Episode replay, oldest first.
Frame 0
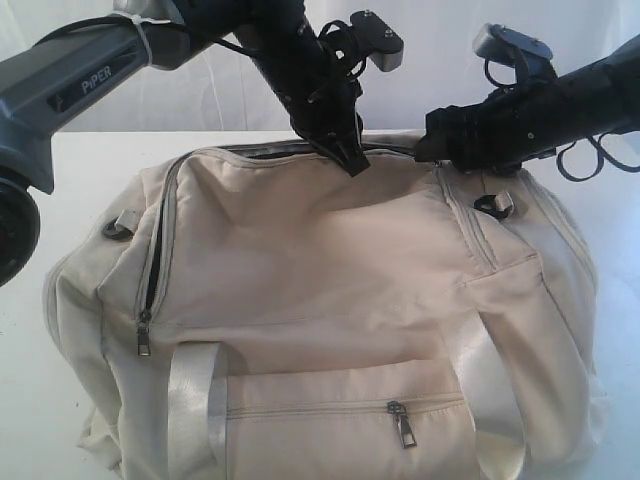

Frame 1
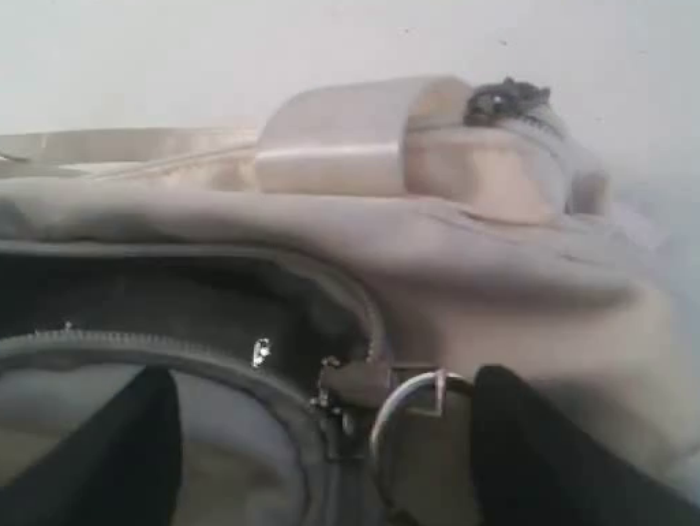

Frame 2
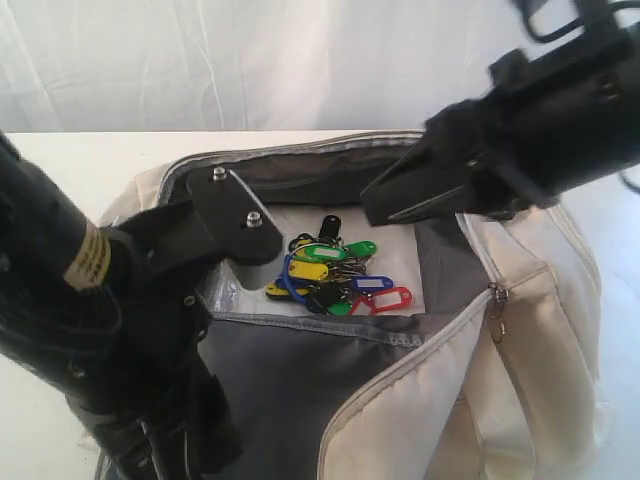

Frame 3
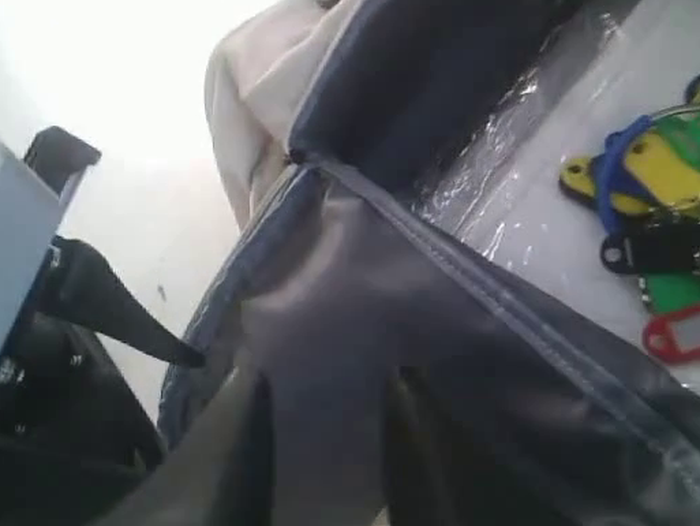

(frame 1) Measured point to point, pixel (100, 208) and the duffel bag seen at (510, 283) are 8.4 cm apart.
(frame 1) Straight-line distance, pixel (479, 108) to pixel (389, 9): 21.7 cm.
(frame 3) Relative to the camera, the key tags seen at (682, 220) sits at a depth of 32.8 cm.
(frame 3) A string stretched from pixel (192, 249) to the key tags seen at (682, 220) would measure 35.7 cm.
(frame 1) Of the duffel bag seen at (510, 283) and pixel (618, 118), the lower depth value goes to the duffel bag seen at (510, 283).
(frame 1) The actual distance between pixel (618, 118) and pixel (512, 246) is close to 17.9 cm.
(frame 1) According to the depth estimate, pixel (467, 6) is 32.3 cm from the camera.
